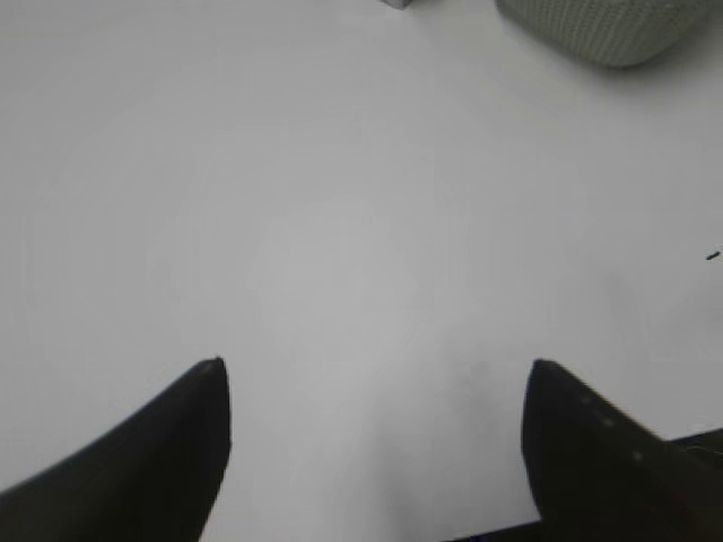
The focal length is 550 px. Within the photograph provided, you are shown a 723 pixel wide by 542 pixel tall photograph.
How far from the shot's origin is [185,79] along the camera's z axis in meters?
0.418

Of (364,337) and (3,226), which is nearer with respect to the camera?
(364,337)

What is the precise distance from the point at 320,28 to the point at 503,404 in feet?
0.980

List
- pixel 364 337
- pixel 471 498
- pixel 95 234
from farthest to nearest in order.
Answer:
pixel 95 234 > pixel 364 337 > pixel 471 498

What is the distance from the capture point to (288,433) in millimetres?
335

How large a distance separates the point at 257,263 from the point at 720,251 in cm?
29.3

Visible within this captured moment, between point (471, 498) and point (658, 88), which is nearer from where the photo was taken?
point (471, 498)

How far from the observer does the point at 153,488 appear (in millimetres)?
84

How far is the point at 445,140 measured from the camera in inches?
15.22

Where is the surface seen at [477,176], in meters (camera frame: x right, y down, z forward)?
(0.078, -0.051, 0.376)

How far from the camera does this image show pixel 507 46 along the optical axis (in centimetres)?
40.5

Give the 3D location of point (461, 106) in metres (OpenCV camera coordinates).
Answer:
(0.070, -0.103, 0.394)

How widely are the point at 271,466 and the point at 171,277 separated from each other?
13.9 cm

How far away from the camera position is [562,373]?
11.0 centimetres

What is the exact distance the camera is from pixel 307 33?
42.2 cm

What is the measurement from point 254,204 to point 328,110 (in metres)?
0.088

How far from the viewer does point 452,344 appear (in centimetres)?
34.4
